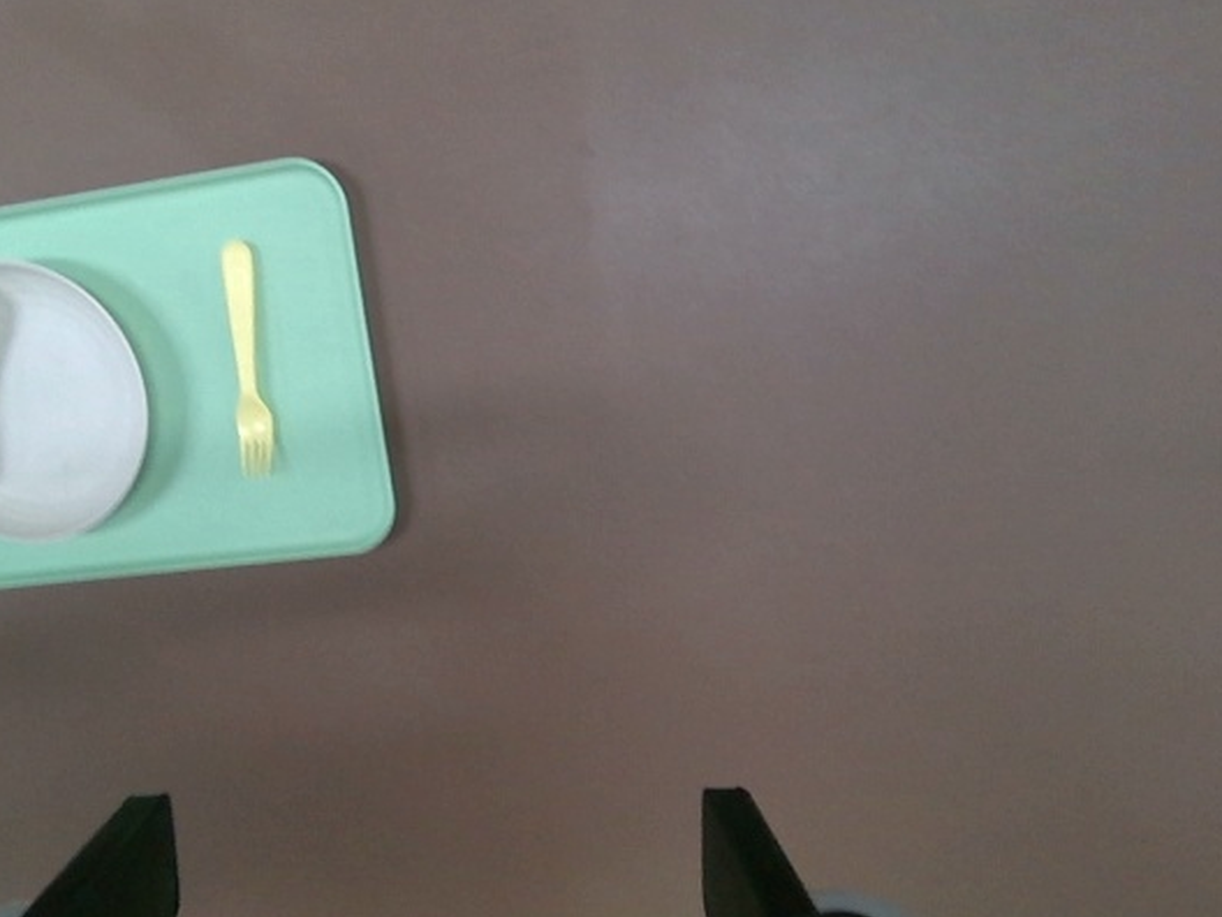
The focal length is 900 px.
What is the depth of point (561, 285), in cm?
58.0
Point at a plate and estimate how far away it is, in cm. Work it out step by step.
Position in the image: (59, 413)
Endpoints: (15, 262), (15, 538)
Size in the image = 538 - 262 = 276 px
Actual size ≈ 19.7 cm
Distance = focal length × actual size / size in the image = 900 × 19.7 / 276 = 64.2 cm
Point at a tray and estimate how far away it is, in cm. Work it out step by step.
Position in the image: (140, 246)
Endpoints: (83, 193), (147, 572)
Size in the image = √((147 - 83)² + (572 - 193)²) = 384 px
Actual size ≈ 27.0 cm
Distance = focal length × actual size / size in the image = 900 × 27.0 / 384 = 63.3 cm
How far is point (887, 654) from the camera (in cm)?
60.1
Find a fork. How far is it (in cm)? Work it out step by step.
Position in the image: (239, 269)
Endpoints: (232, 242), (261, 476)
Size in the image = √((261 - 232)² + (476 - 242)²) = 236 px
Actual size ≈ 16.0 cm
Distance = focal length × actual size / size in the image = 900 × 16.0 / 236 = 61.0 cm
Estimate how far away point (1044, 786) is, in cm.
60.6
